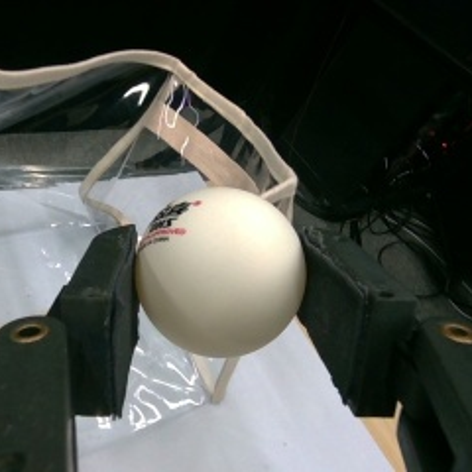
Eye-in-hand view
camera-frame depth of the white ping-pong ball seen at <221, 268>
About 8.6 centimeters from the camera.
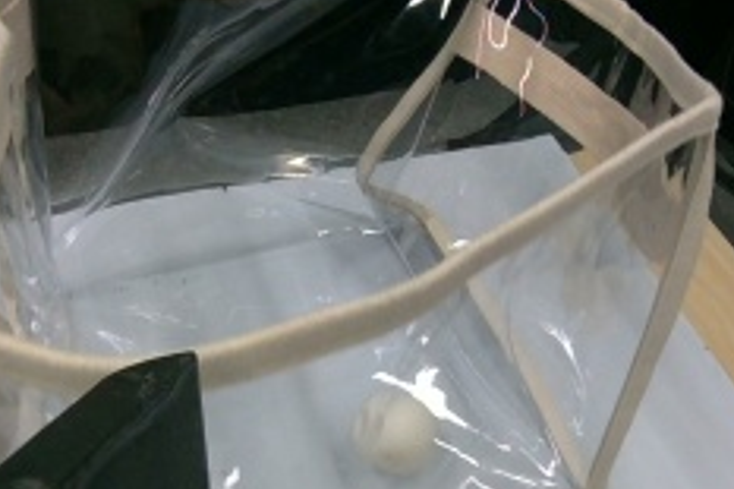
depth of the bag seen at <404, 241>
About 42.9 centimeters from the camera.
